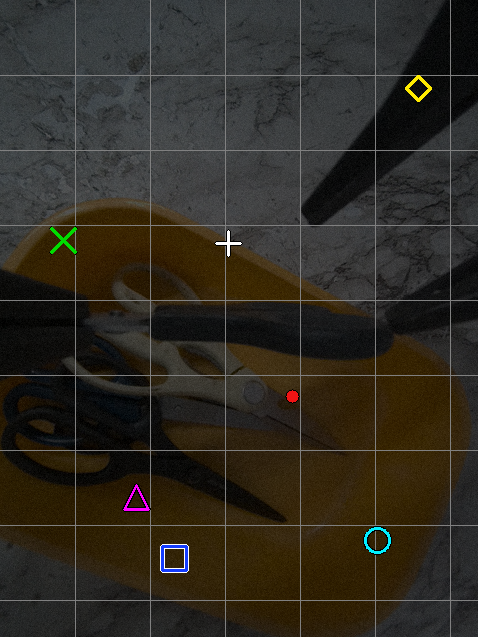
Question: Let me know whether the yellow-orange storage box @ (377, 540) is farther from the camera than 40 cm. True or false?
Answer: False.

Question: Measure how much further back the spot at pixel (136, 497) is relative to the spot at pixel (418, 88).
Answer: 13.3 cm.

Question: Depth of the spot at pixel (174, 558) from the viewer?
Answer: 16.8 cm.

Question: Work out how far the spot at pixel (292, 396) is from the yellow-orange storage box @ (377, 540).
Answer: 9.4 cm.

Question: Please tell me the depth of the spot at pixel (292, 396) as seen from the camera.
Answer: 22.5 cm.

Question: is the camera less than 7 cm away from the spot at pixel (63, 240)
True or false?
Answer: False.

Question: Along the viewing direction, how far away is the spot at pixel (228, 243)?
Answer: 15.8 cm.

